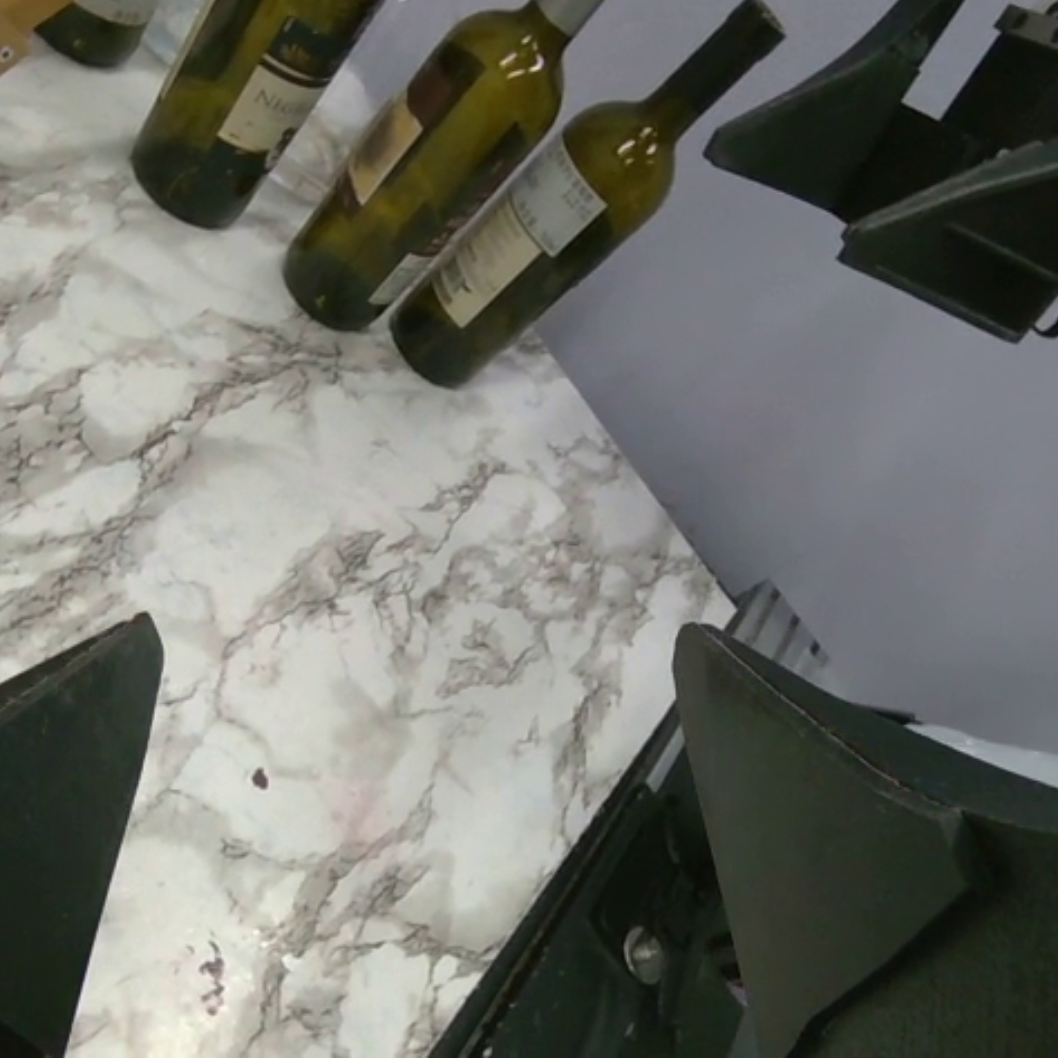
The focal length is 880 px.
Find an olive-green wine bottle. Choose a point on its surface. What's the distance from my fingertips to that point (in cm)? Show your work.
Where the fingertips would meet: pixel (415, 643), depth ≈ 14.9 cm
Olive-green wine bottle: pixel (439, 150), depth ≈ 47.9 cm
Ahead = object depth − fingertip depth = 47.9 − 14.9 = 33.0 cm
Right of the fingertips ≈ -0.2 cm
Down from the fingertips ≈ -22.8 cm
Straight-line distance = √(ahead² + right² + down²) = √(33.0² + (-0.2)² + (-22.8)²) = 40.1 cm
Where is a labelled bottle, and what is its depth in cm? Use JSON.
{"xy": [97, 30], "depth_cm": 52.6}
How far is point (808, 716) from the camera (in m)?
0.099
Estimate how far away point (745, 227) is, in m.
0.673
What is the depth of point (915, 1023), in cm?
7.5
